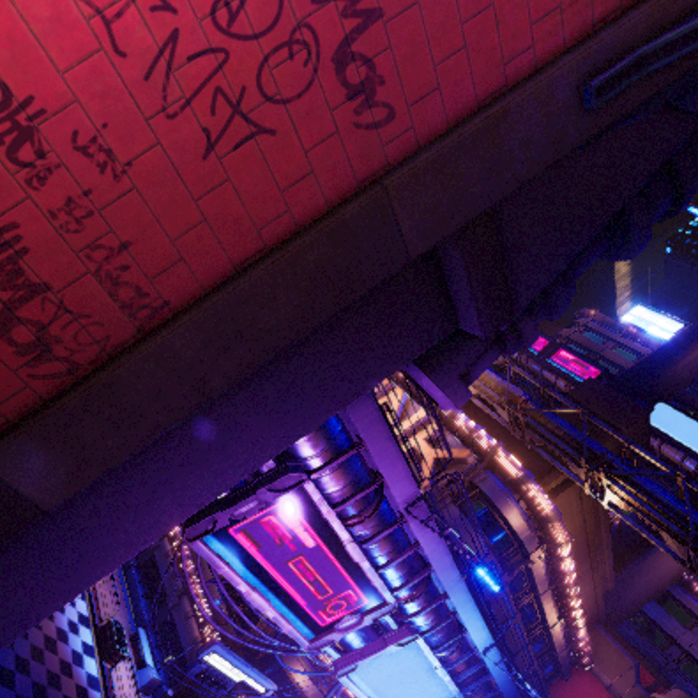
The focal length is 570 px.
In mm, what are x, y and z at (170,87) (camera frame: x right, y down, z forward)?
(-1950, -2775, 6270)

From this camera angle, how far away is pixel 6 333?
641cm

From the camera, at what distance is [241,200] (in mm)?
7169

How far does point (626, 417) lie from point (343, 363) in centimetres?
2732

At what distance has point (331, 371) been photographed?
1019 cm

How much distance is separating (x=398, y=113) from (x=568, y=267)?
23.1 ft

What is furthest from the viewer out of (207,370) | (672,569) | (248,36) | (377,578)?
(672,569)

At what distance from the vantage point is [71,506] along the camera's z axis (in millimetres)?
8758

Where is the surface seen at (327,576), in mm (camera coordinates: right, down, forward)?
(-597, 6106, 14483)

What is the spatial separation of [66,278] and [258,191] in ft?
8.38

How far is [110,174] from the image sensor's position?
20.7 ft

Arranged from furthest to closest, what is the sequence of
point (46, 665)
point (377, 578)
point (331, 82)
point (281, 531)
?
point (46, 665), point (377, 578), point (281, 531), point (331, 82)

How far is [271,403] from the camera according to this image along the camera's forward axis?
9843 mm

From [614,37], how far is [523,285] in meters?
4.56

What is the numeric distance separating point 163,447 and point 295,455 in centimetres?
432

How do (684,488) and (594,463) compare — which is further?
(594,463)

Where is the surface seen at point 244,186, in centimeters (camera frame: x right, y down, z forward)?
(-132, -196, 712)

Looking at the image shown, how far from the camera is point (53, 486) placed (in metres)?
7.18

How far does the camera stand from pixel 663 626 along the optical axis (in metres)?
50.1

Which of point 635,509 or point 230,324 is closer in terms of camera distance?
point 230,324

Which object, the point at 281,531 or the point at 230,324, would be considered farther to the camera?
the point at 281,531

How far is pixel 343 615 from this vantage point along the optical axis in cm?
1577

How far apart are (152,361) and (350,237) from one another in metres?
3.09
